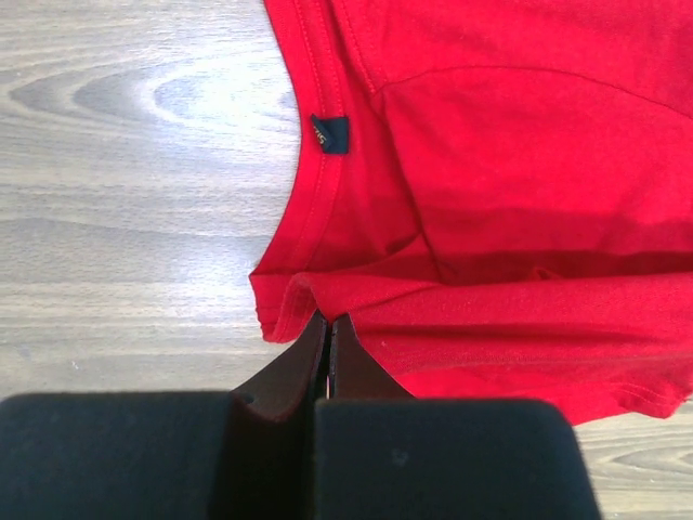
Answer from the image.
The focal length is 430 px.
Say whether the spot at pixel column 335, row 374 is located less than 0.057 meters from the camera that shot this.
no
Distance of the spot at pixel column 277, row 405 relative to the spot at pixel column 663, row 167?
0.223 meters
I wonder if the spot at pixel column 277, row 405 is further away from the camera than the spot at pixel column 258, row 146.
no
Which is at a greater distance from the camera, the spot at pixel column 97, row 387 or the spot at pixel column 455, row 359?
the spot at pixel column 97, row 387
